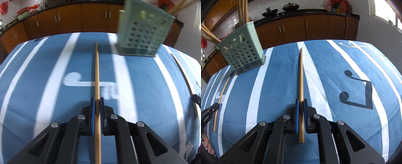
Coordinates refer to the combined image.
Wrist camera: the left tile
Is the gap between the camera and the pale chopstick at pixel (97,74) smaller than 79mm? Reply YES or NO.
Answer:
NO.
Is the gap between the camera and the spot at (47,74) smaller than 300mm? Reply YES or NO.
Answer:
YES.
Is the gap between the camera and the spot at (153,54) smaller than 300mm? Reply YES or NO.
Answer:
YES.
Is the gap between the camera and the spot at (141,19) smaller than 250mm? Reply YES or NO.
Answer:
YES.
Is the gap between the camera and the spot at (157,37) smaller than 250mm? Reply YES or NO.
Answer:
YES.
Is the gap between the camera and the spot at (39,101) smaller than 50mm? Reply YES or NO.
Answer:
NO.
